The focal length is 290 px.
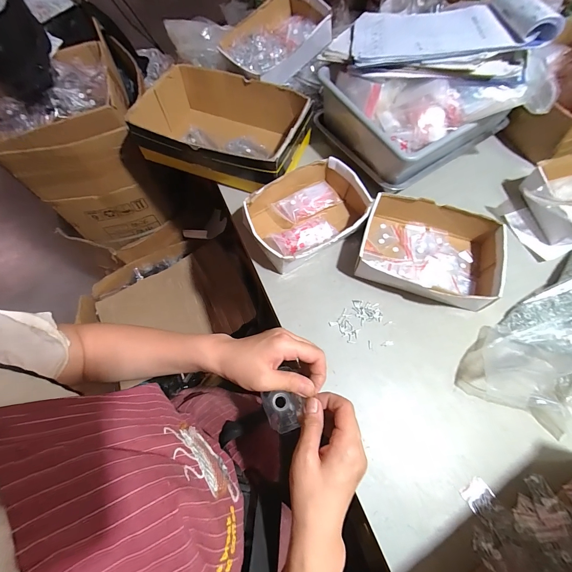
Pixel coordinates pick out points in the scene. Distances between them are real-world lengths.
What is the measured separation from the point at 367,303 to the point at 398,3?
721 mm

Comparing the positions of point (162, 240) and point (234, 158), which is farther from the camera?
point (162, 240)

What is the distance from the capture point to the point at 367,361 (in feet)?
1.642

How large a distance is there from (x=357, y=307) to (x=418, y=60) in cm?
46.1

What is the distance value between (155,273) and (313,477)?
3.297 feet

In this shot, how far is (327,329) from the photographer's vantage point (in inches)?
20.57

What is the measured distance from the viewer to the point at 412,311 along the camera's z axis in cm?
53.6

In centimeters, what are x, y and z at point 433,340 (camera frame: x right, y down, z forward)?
(26.2, 9.7, 51.7)

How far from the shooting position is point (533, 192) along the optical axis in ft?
1.826

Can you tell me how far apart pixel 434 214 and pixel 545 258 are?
239 mm

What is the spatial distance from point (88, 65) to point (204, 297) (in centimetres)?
72.0

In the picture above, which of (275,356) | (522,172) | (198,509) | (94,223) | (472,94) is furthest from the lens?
(94,223)

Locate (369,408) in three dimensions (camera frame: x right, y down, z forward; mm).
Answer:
(135, 197, 470)

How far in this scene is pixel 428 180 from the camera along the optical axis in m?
0.647

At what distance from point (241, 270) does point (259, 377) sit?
2.595 feet

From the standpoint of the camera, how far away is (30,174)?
72.9 centimetres

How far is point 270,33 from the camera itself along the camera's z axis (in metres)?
0.728

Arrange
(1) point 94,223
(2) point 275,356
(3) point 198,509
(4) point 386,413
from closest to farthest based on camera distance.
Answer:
(3) point 198,509 → (2) point 275,356 → (4) point 386,413 → (1) point 94,223

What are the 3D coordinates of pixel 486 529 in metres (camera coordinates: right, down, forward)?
(0.275, 0.335, 0.400)

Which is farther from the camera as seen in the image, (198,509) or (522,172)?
(522,172)

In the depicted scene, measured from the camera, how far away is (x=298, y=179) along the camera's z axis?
62.3cm

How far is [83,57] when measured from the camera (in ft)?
2.438

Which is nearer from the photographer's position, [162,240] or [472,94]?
[472,94]
